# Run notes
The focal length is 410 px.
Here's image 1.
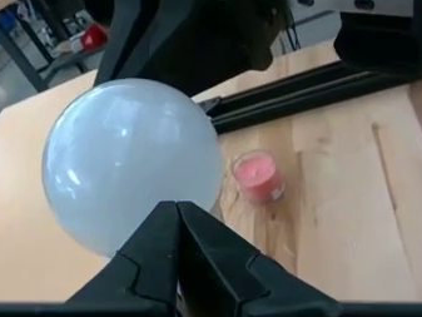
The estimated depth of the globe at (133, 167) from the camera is 121 mm.
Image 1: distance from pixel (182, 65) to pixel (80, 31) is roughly 3043 mm
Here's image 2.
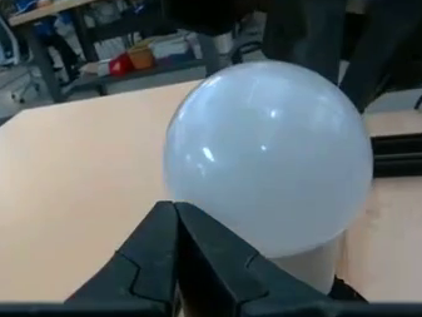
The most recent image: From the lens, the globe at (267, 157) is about 122 mm away.
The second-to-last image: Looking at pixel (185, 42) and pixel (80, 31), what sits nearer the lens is pixel (185, 42).
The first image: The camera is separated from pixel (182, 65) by 154 mm.
